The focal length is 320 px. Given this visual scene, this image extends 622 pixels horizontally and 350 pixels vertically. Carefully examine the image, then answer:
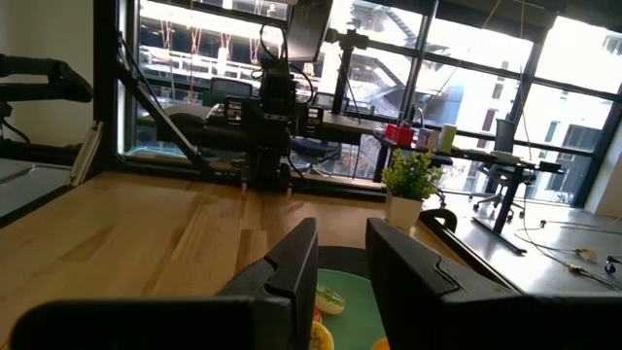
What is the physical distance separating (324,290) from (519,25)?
13.552 feet

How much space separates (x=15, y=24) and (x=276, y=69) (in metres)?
3.124

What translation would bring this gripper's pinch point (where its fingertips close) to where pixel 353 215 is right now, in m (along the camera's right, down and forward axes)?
(0.071, 0.069, 0.587)

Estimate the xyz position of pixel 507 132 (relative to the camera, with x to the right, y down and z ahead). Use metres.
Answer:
(2.121, -0.475, 3.470)

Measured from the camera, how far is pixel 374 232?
93mm

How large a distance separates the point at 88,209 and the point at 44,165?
25.4 cm

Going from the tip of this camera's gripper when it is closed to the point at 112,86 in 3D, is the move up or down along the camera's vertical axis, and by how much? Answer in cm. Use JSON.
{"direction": "up", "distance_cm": 20.2}

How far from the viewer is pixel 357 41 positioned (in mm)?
1467

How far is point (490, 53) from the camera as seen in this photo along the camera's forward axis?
11.251ft

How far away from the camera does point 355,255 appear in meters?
0.521

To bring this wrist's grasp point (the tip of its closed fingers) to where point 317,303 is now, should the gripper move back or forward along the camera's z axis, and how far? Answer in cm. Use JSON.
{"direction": "forward", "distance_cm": 23.4}

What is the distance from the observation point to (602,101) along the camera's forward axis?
12.259 feet

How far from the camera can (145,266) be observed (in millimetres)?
393

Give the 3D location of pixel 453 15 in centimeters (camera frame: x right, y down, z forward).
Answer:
(143.6, -168.5, 328.2)

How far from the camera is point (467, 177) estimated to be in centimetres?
355.8

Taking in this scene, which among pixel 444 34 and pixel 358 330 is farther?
pixel 444 34

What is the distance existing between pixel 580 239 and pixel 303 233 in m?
4.296

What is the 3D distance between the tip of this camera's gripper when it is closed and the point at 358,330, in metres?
0.281

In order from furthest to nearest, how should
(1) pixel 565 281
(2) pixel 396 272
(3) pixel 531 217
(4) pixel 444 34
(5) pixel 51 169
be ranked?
(3) pixel 531 217 → (4) pixel 444 34 → (1) pixel 565 281 → (5) pixel 51 169 → (2) pixel 396 272

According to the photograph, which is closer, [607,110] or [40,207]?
[40,207]

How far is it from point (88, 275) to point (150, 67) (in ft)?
10.571

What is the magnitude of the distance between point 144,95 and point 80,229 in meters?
0.335

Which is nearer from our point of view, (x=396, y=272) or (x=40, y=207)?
(x=396, y=272)

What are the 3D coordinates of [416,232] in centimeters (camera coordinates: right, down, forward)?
(21.0, 12.1, 66.3)

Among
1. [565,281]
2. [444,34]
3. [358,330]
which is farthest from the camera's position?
[444,34]

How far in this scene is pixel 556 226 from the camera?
358.7 centimetres

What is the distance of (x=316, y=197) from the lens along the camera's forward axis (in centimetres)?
76.9
